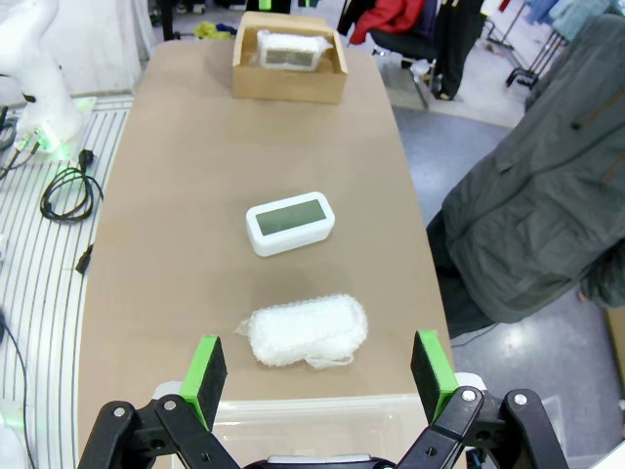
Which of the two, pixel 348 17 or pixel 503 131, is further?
pixel 503 131

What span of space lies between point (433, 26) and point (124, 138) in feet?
7.328

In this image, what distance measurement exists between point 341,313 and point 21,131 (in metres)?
0.902

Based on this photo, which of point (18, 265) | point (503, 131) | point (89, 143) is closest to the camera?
point (18, 265)

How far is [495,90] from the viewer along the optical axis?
2586mm

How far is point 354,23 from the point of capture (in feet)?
7.087

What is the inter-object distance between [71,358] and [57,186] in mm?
406

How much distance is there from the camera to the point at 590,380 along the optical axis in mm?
1454

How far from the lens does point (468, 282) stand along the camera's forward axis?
0.726 m

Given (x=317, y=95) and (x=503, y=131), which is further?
(x=503, y=131)

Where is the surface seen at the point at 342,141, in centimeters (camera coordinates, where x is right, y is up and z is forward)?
(6.0, 20.8, 71.8)

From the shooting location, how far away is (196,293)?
1.714ft

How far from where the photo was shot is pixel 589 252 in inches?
18.22

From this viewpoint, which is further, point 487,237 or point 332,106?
point 332,106

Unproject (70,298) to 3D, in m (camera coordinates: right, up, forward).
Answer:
(-0.490, -0.116, 0.595)

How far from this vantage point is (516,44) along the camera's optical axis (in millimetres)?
3082

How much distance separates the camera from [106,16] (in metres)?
1.321

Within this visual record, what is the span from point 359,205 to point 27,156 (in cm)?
82.5

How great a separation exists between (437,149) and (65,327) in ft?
6.852

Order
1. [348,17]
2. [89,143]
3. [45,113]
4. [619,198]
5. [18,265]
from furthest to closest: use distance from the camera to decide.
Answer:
[348,17], [89,143], [45,113], [18,265], [619,198]

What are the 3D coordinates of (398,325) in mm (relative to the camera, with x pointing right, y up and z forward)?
(139, -137, 554)

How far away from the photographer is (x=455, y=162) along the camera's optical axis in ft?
6.694

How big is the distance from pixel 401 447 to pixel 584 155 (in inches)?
20.83
